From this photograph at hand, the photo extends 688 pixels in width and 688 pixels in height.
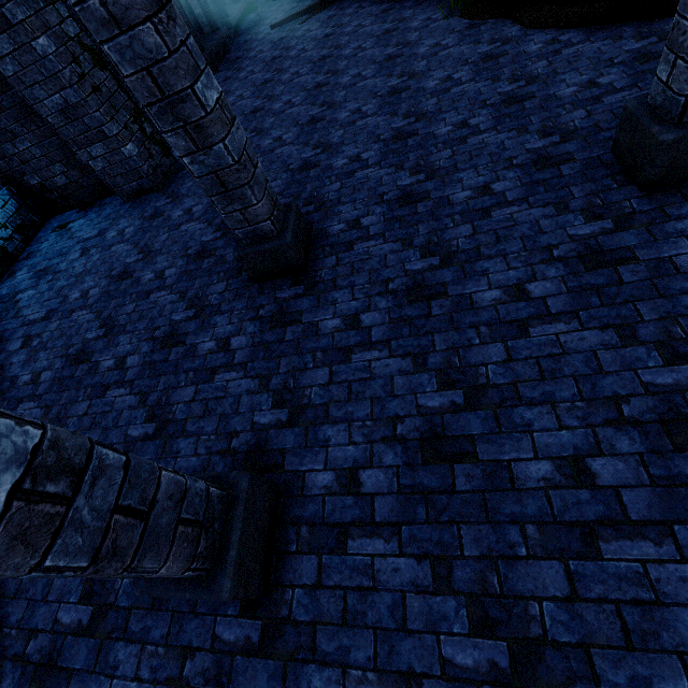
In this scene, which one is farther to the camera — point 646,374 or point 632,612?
point 646,374

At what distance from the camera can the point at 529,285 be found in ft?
9.82

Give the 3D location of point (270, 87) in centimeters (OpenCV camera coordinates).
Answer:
(-171, -595, 799)

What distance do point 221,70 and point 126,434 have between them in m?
11.3

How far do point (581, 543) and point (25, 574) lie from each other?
2.64 metres

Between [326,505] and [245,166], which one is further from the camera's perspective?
[245,166]

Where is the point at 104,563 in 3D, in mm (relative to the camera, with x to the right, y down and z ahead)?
(-1021, 938, 1468)

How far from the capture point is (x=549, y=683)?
1.73 meters

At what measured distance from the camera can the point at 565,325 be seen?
8.85ft

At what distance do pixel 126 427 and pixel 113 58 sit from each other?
10.5 ft

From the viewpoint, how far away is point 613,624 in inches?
69.7

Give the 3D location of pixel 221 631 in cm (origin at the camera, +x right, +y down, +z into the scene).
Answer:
(-82, 194, 232)

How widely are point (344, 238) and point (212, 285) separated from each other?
6.04 ft

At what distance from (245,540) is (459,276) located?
279cm

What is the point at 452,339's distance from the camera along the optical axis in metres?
2.95

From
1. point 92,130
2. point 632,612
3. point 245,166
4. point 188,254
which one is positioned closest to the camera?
point 632,612

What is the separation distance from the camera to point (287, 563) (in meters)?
2.42

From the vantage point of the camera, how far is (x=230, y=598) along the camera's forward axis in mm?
2010

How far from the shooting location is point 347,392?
2998 mm

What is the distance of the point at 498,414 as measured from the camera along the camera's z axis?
2.50 metres

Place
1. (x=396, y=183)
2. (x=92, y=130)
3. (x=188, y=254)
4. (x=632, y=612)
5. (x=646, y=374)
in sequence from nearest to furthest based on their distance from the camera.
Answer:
1. (x=632, y=612)
2. (x=646, y=374)
3. (x=396, y=183)
4. (x=188, y=254)
5. (x=92, y=130)

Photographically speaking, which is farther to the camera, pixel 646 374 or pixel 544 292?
pixel 544 292

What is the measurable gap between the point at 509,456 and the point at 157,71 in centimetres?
371
